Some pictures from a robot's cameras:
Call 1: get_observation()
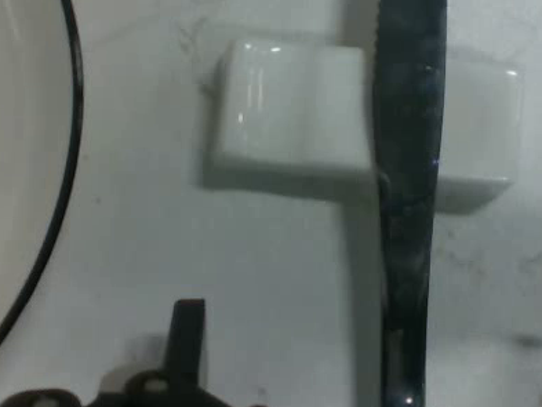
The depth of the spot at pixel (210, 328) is 20.4 cm.
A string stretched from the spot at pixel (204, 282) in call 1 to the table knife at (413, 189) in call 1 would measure 5.5 cm.
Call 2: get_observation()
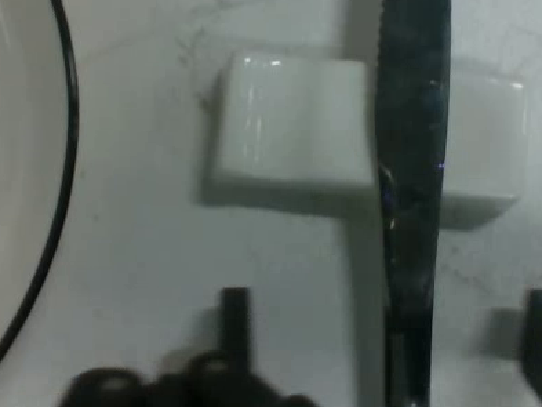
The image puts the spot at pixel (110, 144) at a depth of 20.5 cm.
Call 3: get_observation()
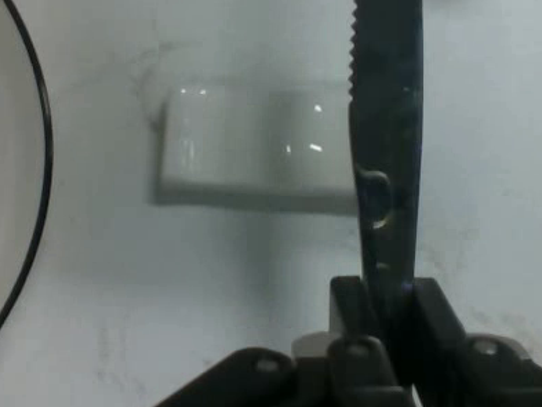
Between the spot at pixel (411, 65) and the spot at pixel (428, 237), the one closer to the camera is the spot at pixel (411, 65).
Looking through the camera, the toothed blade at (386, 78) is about 17.1 cm away.
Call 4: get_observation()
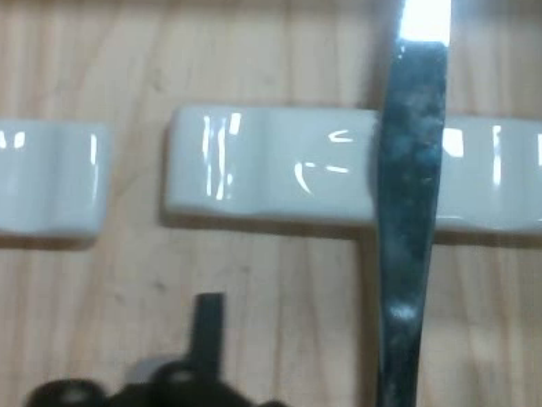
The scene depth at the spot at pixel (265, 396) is 23.5 cm.
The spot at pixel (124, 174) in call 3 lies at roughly 26.0 cm from the camera.
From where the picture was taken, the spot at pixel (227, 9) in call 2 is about 21.1 cm away.
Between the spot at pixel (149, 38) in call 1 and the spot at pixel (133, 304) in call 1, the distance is 6.8 cm.
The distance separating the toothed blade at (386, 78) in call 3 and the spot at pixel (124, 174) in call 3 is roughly 11.4 cm.
